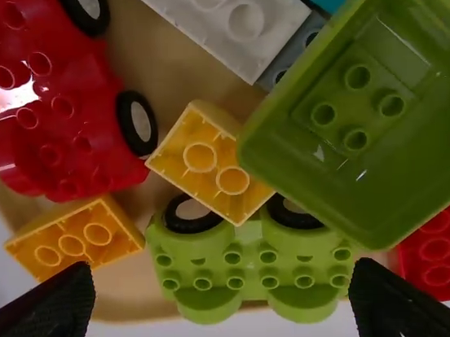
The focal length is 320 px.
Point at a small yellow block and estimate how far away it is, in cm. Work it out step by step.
Position in the image: (200, 159)
Edges: (172, 128), (268, 199)
Span in the image = √((268 - 172)² + (199 - 128)²) = 119 px
Actual span ≈ 4.6 cm
Depth = focal length × actual span / span in the image = 320 × 4.6 / 119 = 12.4 cm
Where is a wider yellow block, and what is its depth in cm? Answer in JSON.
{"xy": [78, 239], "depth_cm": 14.7}
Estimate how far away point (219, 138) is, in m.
0.122
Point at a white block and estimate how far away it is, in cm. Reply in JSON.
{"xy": [207, 5], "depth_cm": 11.1}
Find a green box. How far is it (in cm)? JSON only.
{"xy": [345, 168], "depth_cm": 10.8}
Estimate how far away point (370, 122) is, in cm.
10.1
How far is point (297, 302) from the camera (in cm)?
15.0
